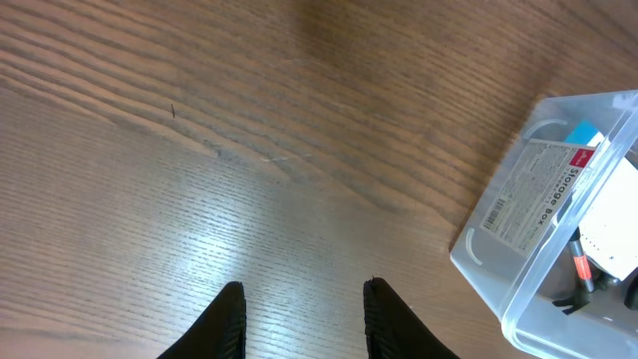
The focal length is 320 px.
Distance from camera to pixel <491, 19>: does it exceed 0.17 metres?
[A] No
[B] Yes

B

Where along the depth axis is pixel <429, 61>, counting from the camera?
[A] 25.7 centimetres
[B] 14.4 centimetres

A

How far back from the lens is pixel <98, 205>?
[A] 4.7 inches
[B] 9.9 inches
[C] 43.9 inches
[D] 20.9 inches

B

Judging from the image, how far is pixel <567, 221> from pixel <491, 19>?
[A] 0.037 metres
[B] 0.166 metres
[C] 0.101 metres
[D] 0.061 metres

B

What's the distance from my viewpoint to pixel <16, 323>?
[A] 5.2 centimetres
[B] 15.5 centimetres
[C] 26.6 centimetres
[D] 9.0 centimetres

C

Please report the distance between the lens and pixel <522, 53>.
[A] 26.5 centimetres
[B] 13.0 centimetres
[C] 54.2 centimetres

A

